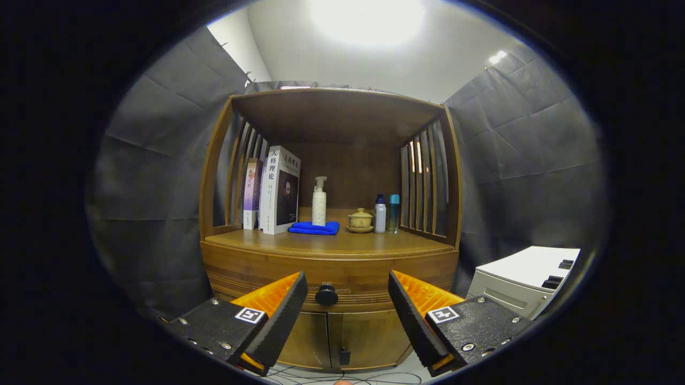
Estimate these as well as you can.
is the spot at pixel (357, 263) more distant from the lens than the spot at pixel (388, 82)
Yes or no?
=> no
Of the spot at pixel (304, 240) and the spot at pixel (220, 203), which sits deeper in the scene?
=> spot at pixel (220, 203)
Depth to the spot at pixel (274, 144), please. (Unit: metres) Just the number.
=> 0.624
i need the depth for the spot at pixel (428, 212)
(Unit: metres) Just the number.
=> 0.454
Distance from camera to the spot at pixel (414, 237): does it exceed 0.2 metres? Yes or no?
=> yes
